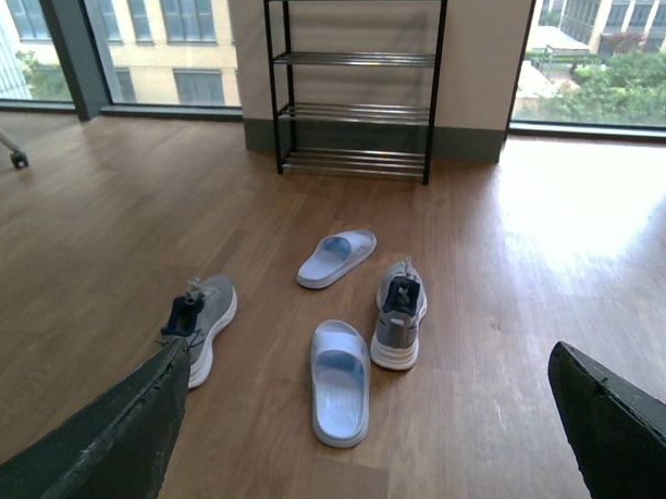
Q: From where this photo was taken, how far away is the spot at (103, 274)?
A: 39.3 in
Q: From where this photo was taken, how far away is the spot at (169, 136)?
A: 72.1 in
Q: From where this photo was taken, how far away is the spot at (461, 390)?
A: 28.3 in
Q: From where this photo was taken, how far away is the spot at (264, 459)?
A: 24.5 in
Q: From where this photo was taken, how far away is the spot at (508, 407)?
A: 27.1 in
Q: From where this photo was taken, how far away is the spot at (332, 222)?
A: 47.4 in
